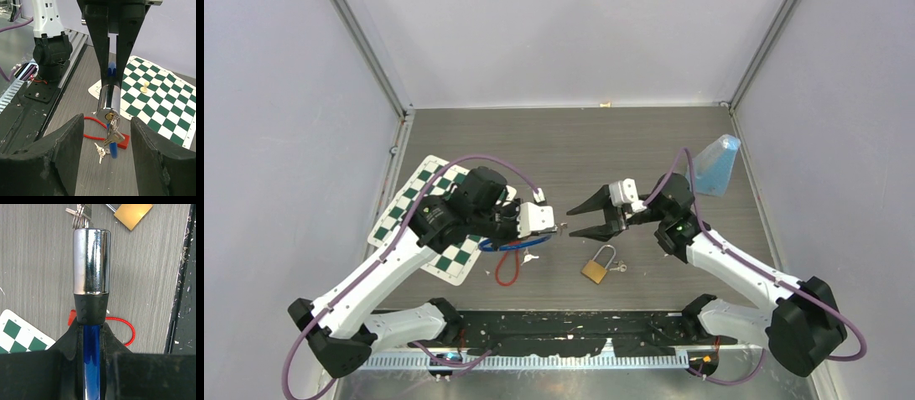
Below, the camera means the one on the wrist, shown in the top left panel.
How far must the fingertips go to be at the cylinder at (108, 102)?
3.7 centimetres
